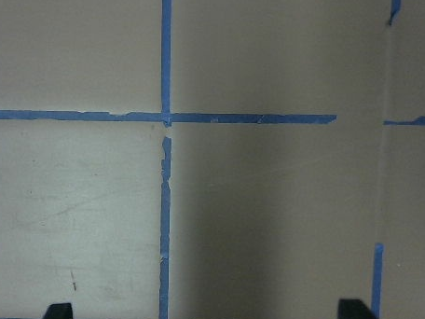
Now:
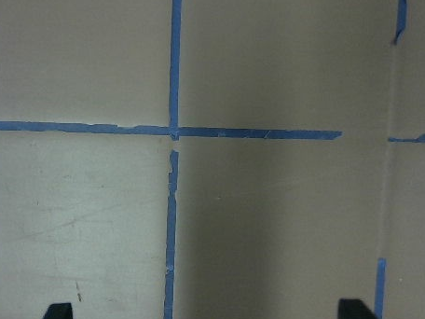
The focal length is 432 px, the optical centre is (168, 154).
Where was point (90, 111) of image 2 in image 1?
[82, 98]
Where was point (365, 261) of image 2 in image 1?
[362, 246]
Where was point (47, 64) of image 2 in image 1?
[38, 52]
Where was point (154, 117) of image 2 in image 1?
[146, 103]
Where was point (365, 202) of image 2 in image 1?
[361, 187]
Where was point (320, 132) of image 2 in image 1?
[314, 117]
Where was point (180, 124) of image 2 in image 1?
[172, 110]
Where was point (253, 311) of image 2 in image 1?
[250, 298]
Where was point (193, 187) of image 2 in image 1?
[187, 173]
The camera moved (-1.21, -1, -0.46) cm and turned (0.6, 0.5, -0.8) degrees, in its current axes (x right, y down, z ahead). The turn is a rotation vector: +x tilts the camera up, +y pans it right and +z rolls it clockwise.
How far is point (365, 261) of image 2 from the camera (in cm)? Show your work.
In image 1: (362, 246)
Lens distortion: small
Corrected for the turn = (362, 246) rotated by (-0.6, -0.5, 0.8) degrees = (357, 253)
Disparity in x = 357 − 365 = -8 px, too small to triangulate
Estimated depth ≈ 49.2 cm
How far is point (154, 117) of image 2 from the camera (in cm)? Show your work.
In image 1: (146, 103)
Lens distortion: small
Corrected for the turn = (146, 103) rotated by (-0.6, -0.5, 0.8) degrees = (143, 107)
Disparity in x = 143 − 154 = -11 px
Pixels from centre = 143 − 168 = -25 px
Depth = (focal length × move right − pixels from centre × move ahead) / disparity = (432 × (-1.21) − (-25) × (-0.46)) / (-11) = (-522.72 − 11.5) / (-11) = -534.22 / (-11) = 48.6 cm
